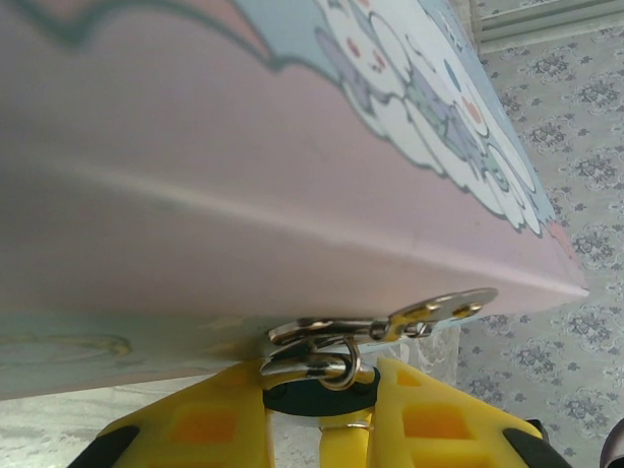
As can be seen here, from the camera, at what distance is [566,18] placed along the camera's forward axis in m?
0.623

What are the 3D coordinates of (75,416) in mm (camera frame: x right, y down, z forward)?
(-81, 62, 133)

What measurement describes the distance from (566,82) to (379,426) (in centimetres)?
73.4

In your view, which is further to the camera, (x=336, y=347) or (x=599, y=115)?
(x=599, y=115)

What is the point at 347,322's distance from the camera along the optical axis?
7.3 cm

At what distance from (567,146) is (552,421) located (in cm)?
39.8

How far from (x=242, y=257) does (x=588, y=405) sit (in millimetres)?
651

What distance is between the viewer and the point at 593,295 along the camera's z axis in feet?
1.800

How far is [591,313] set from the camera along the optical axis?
1.786ft

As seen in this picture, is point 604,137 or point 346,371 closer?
point 346,371

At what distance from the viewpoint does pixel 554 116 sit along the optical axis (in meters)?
0.625

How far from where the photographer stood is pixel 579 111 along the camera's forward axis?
1.993ft

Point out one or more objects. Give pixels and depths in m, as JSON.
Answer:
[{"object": "small silver metal hasp", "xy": [389, 323], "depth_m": 0.078}]

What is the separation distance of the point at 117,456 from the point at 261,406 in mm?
24

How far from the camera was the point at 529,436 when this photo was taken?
61 millimetres

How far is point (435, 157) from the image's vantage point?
74 mm

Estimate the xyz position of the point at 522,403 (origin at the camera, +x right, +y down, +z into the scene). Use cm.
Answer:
(29.9, 24.0, 56.3)

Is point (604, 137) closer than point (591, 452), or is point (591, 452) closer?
point (591, 452)
